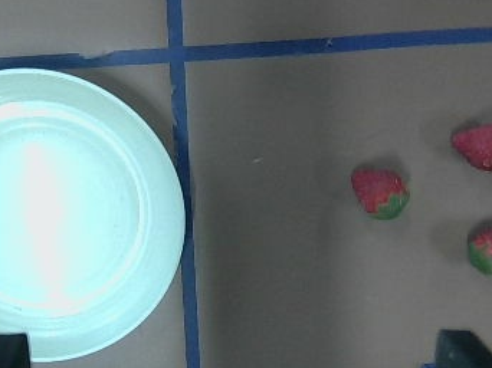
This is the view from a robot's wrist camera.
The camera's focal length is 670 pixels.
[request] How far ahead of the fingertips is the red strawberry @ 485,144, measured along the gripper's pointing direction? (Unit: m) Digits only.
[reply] 0.282
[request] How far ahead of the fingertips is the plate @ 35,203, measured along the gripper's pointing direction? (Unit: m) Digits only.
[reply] 0.294
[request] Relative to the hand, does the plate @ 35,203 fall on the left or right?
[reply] left
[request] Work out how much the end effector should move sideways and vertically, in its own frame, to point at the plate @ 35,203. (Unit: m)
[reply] left: 0.118 / down: 0.035
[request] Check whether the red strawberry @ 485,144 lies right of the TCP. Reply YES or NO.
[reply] YES
